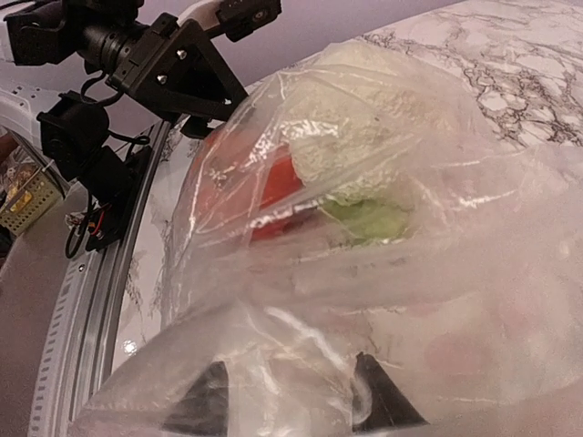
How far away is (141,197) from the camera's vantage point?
0.369 metres

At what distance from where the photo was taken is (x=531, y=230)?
5.38 inches

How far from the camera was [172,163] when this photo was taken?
1.277 feet

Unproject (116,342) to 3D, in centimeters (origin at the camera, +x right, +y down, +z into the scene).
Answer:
(-13.8, 10.4, 21.9)

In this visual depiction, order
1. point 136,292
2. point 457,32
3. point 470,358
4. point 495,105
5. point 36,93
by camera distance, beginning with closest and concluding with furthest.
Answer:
point 470,358 < point 495,105 < point 136,292 < point 36,93 < point 457,32

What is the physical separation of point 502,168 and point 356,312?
133 mm

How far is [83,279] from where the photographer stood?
30.6 centimetres

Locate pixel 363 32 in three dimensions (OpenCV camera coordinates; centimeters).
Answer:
(13.7, -31.7, 46.7)

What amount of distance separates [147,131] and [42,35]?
0.370m

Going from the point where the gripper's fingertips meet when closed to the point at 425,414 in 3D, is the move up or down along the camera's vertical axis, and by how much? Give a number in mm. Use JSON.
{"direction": "down", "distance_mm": 35}

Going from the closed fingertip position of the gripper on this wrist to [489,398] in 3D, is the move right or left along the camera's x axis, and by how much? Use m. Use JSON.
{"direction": "right", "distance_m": 0.088}

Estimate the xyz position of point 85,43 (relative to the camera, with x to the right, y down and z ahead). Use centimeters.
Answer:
(-18.0, -15.6, 21.4)

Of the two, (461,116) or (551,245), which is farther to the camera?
(461,116)

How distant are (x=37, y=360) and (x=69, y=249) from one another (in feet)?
0.553

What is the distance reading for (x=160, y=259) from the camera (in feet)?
0.863

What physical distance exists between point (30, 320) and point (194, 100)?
1.229 ft

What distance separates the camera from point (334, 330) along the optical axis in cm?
15.3

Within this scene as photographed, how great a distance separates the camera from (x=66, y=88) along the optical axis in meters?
0.489

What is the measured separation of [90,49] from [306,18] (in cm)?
36.4

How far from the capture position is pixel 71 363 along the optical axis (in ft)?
0.732

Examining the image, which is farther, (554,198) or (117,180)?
(117,180)

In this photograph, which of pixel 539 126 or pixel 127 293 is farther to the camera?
pixel 127 293

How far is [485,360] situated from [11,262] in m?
0.812

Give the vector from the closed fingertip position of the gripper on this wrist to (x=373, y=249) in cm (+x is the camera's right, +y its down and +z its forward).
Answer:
(5.0, -3.3, 7.9)

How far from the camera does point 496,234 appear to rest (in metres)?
0.147

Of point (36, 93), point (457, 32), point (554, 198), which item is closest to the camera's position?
point (554, 198)

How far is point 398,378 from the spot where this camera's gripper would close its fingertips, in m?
0.065
